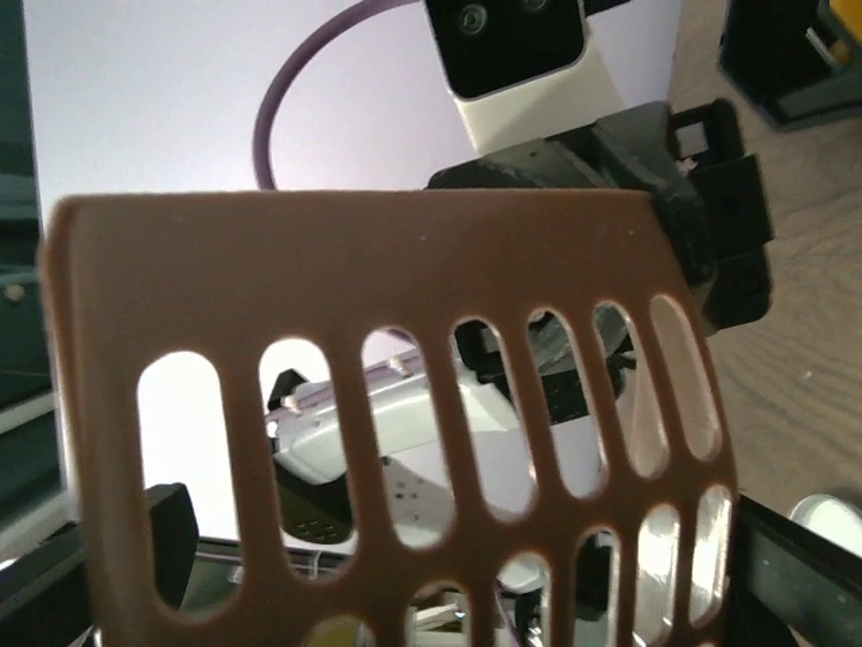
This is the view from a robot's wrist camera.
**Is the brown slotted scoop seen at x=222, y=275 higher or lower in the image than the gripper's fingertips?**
higher

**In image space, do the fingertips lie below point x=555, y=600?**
no

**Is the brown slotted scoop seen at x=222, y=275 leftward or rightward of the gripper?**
left

